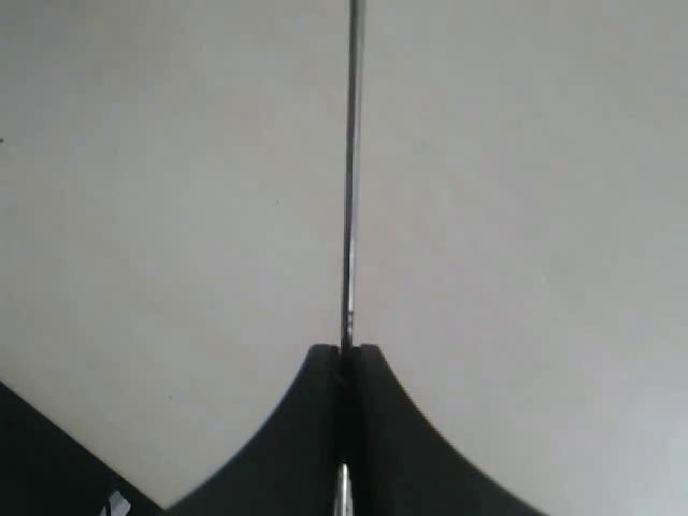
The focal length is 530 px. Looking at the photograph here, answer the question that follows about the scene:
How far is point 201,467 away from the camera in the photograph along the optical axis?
253mm

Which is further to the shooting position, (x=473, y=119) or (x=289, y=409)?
(x=473, y=119)

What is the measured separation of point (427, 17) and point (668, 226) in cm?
14.0

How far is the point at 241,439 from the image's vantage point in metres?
0.252

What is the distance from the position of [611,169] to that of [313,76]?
135 mm

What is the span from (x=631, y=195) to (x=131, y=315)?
23.0 cm

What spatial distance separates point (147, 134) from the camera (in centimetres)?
23.2

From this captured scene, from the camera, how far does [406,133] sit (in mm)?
231

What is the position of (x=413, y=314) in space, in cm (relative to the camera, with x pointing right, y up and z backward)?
(3.3, -3.5, -24.3)

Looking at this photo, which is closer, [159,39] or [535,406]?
[159,39]

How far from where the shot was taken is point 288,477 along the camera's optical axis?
0.068 m

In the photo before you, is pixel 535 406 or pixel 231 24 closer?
pixel 231 24

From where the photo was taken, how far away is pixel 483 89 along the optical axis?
228 mm

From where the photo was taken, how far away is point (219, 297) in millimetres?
243

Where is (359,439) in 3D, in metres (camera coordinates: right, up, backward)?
(0.003, -0.034, -0.091)

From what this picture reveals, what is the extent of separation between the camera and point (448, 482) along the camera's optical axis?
68 millimetres

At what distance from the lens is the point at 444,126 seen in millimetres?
231

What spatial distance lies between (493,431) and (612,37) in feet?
0.598

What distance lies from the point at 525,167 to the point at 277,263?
11.8 cm

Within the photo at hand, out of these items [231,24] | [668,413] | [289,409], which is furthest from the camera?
[668,413]

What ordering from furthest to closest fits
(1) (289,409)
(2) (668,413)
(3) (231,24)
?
(2) (668,413) > (3) (231,24) > (1) (289,409)

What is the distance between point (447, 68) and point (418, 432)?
18.1 centimetres

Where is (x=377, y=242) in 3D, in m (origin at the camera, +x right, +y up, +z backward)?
(0.016, -0.002, -0.238)
